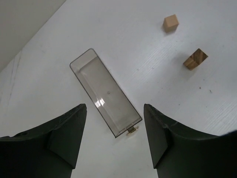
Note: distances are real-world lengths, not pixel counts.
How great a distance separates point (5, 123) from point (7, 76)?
154mm

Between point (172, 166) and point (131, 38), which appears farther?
point (131, 38)

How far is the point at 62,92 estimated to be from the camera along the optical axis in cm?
44.0

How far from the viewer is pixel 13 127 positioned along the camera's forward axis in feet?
1.486

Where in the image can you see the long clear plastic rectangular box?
[105, 92]

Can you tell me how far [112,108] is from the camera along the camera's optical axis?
0.414 meters

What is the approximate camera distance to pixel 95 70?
0.432 m

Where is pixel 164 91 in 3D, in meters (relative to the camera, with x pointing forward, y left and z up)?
(0.397, -0.124, -0.002)

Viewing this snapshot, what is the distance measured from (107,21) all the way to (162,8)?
16.6cm

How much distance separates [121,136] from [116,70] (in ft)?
0.616

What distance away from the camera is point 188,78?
39.0cm

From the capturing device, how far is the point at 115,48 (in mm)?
429

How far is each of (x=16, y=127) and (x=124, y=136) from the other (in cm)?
34.3

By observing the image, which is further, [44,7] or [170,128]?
[44,7]

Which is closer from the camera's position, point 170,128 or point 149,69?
point 170,128

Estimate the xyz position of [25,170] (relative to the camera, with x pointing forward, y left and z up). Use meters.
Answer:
(0.061, 0.040, -0.033)

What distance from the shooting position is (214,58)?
1.264 ft

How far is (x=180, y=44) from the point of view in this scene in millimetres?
402
